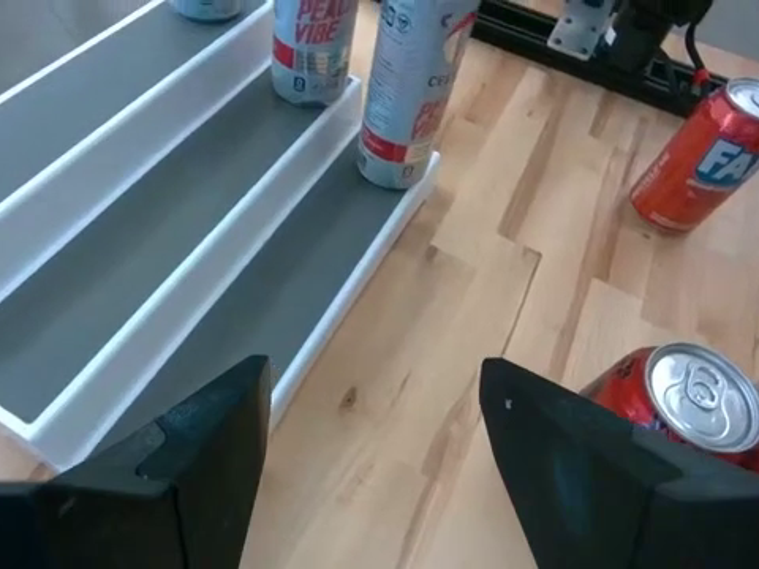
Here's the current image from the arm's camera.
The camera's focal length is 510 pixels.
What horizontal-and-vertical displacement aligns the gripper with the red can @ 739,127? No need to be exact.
right by 0.29 meters / up by 0.04 meters
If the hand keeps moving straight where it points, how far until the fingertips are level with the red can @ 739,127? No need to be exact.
0.29 meters
